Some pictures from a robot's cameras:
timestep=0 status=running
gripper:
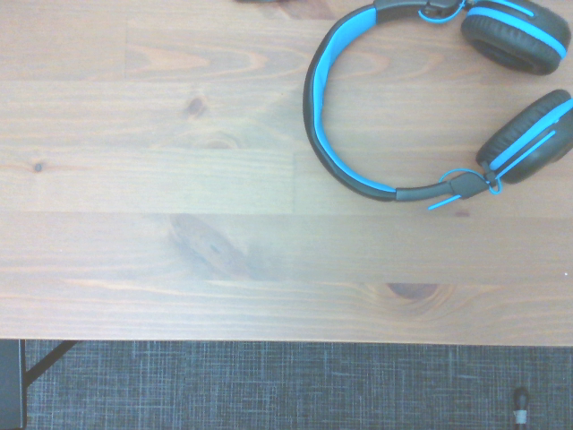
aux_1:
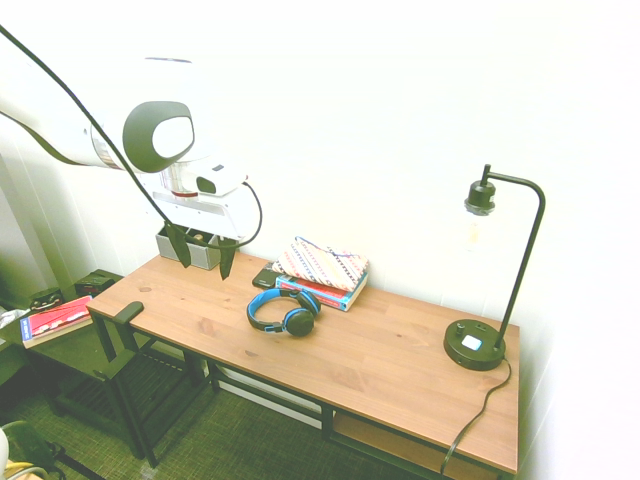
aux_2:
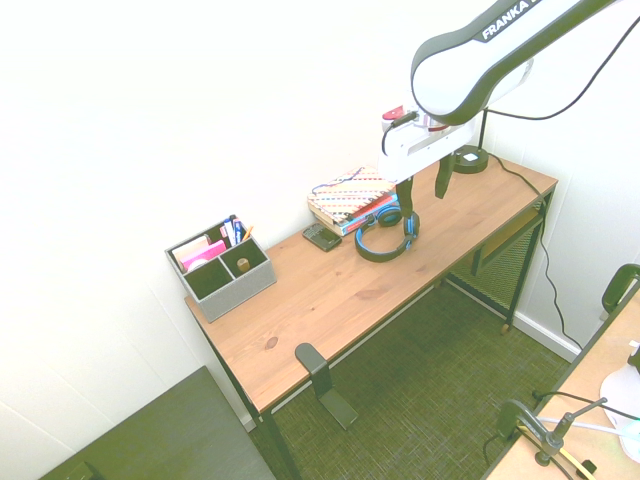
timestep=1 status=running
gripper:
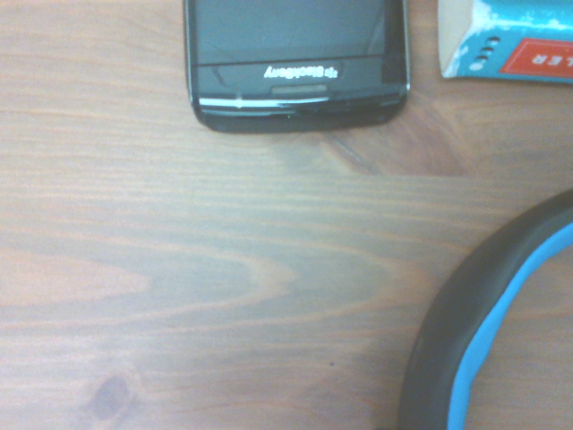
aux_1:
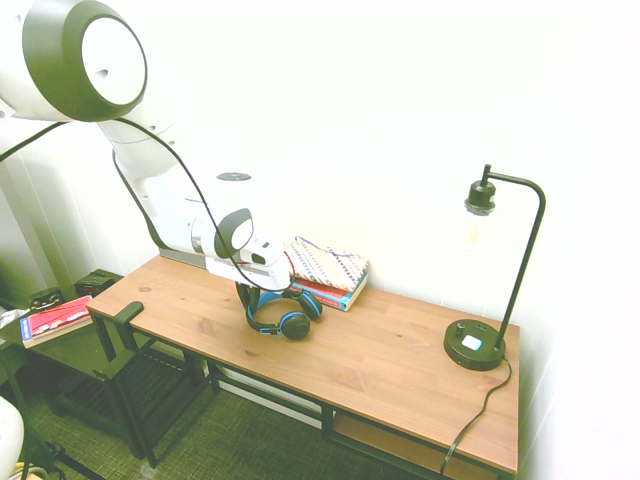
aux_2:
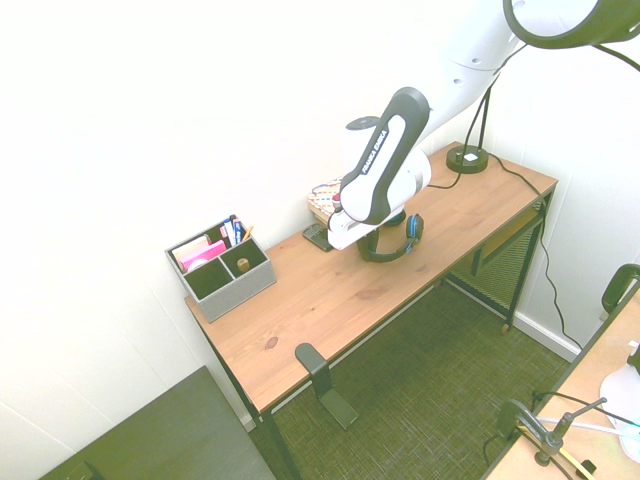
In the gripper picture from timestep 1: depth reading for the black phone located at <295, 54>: 6 inches
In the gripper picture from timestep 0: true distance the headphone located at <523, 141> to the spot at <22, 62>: 13 inches
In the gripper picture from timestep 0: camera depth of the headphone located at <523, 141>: 13 inches
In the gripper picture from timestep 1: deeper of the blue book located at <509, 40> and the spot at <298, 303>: the spot at <298, 303>
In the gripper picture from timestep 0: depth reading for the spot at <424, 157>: 15 inches
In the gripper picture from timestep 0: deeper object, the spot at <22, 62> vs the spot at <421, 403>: the spot at <421, 403>
